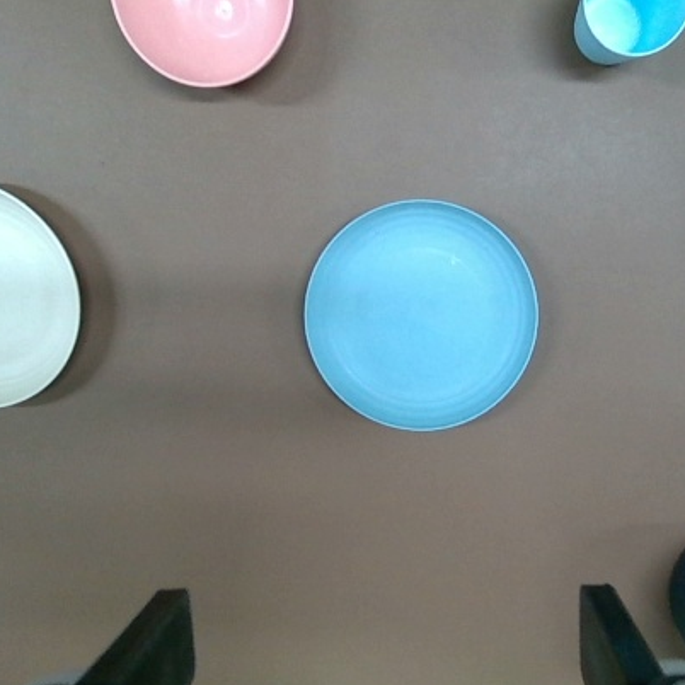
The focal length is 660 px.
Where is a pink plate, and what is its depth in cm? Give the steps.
Position in the image: (201, 11)
Edges: (116, 15), (290, 15)
Span in the image = 290 - 116 = 174 px
Physical span ≈ 13.3 cm
Depth = focal length * physical span / span in the image = 660 * 13.3 / 174 = 50.4 cm
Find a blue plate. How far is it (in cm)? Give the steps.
Position in the image: (421, 297)
Edges: (305, 315), (537, 315)
Span in the image = 537 - 305 = 232 px
Physical span ≈ 19.8 cm
Depth = focal length * physical span / span in the image = 660 * 19.8 / 232 = 56.3 cm
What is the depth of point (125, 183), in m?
0.56
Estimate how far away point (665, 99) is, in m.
0.54
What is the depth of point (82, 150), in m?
0.55
